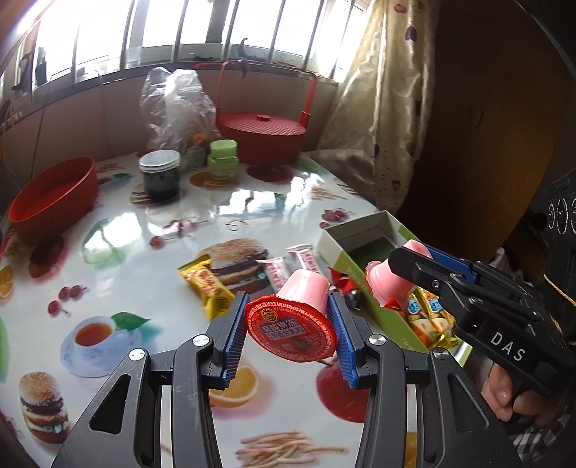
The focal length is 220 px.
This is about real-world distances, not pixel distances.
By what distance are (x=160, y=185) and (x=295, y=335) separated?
1.063 ft

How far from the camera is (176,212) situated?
298 millimetres

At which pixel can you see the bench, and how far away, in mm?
(151, 223), 272 mm

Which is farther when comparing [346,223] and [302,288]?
[346,223]

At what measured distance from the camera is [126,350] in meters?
0.150

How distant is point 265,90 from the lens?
0.544 m

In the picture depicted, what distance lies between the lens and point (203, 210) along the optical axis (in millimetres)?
313

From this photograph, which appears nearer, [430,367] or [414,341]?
[430,367]

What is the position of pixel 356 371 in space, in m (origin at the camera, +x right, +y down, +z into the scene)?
(0.025, 0.046, 0.066)

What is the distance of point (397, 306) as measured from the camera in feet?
0.465

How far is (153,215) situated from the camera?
11.15 inches

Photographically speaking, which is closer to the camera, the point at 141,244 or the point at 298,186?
the point at 141,244

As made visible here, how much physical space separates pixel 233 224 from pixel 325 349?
0.783ft

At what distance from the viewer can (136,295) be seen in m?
0.194

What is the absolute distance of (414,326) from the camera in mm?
212

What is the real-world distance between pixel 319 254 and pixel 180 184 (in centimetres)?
26.8

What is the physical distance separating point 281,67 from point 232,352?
0.735m

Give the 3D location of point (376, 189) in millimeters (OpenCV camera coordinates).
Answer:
(304, -175, 684)
